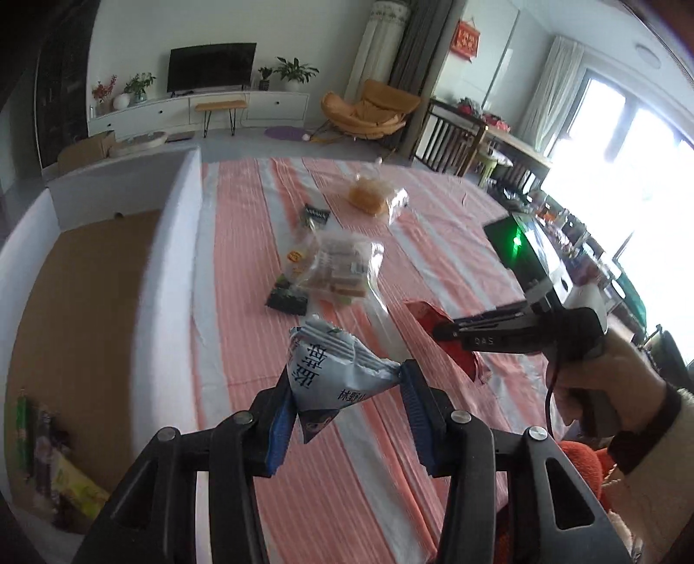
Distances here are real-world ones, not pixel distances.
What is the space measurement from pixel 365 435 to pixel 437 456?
0.574 feet

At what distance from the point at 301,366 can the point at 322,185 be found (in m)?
0.486

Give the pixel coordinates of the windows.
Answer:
[629, 143]

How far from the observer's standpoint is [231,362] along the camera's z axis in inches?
9.23

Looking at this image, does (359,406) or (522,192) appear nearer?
(359,406)

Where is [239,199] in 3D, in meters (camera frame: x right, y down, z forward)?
(-0.191, -0.168, 0.409)

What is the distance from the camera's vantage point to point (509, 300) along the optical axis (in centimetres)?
41.2

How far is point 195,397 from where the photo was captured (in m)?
0.201

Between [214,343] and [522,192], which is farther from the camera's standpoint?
[522,192]

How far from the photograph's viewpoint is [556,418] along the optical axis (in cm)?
26.8

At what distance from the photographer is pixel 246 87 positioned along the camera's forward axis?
1.904 metres

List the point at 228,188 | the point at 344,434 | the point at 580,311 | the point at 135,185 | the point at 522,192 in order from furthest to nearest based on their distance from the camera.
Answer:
the point at 522,192, the point at 228,188, the point at 135,185, the point at 344,434, the point at 580,311

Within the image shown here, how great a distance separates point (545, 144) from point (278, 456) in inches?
149.48

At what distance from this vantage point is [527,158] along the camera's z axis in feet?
7.783

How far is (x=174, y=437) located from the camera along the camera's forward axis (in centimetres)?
6.2

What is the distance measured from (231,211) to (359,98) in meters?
2.645

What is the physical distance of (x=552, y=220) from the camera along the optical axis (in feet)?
2.951

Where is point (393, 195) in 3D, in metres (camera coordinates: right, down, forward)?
(0.078, -0.185, 0.452)
